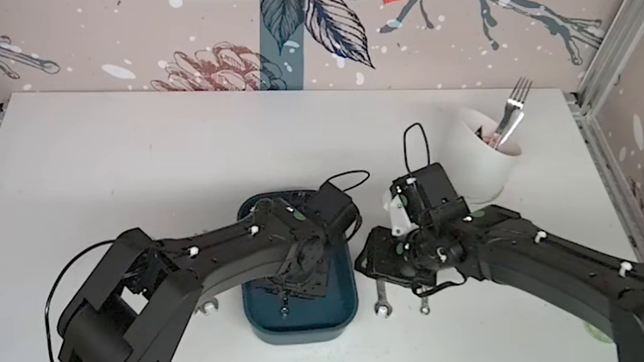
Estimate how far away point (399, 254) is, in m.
0.816
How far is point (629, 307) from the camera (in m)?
0.486
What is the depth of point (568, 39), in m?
1.212
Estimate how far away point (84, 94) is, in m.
1.263
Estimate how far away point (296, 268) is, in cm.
72.4
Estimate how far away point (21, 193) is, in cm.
111.0
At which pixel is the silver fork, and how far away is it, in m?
(514, 106), 1.054 m
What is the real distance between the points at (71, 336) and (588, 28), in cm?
109.0
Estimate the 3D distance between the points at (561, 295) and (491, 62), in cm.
75.3
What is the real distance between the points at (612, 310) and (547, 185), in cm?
66.1
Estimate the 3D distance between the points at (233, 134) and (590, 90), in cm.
71.1
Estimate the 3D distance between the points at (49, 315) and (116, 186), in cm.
65.0
